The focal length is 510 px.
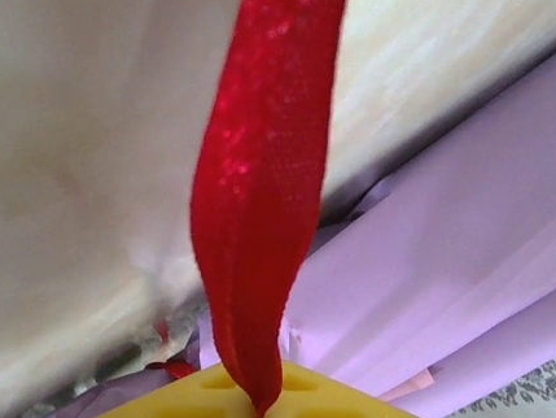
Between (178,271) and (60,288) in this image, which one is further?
(178,271)

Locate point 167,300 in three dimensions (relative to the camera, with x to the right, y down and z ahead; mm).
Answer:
(-30, 25, 140)

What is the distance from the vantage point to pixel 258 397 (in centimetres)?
6.9

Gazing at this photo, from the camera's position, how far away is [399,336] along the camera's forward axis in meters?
0.157

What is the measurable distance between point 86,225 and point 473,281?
124 millimetres

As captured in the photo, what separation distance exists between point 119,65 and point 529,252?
147mm

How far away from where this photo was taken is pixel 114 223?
0.071 meters

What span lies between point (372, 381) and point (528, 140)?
9.2cm

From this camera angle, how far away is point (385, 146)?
15.2cm

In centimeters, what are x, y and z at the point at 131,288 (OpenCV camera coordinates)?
(-3.1, 1.7, 10.7)

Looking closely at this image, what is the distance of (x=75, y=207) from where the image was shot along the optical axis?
0.060 meters

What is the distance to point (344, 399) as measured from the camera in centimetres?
7.6

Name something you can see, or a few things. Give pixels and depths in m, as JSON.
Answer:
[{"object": "ribbon", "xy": [263, 179], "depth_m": 0.048}]

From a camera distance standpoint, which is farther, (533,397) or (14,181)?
(533,397)

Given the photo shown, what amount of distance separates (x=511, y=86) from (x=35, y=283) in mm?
181

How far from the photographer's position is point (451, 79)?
0.440ft

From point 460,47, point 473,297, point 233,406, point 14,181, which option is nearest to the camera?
point 14,181

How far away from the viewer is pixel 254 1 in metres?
0.041
